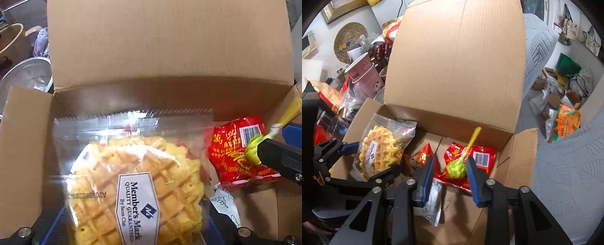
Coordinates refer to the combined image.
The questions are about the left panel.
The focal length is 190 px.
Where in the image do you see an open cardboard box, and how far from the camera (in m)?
(164, 30), 0.131 m

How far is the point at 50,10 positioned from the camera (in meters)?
0.116

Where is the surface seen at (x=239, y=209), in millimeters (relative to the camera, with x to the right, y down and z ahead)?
(102, 94, 177)

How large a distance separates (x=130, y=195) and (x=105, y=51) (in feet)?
0.342

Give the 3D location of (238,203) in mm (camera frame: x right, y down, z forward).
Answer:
(101, 88, 179)

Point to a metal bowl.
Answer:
[27,85]

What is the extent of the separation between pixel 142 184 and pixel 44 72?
0.704 feet

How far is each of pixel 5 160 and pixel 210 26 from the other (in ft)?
0.576

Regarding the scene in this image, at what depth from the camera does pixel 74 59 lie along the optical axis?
0.430 ft

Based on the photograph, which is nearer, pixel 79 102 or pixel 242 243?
pixel 242 243

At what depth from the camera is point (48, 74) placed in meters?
0.219

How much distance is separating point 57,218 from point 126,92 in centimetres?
11.0

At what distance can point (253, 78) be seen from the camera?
14.8 centimetres

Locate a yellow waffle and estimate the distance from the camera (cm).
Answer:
(133, 206), 8.8 cm

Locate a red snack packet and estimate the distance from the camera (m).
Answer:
[232, 157], 0.168 m

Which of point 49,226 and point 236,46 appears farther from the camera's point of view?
point 236,46

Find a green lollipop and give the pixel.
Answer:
(252, 149)

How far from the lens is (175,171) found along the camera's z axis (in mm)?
97

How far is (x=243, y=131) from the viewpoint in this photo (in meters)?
0.200

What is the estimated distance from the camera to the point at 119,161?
97mm

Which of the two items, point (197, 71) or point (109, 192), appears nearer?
point (109, 192)

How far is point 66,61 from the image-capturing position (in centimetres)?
13.1
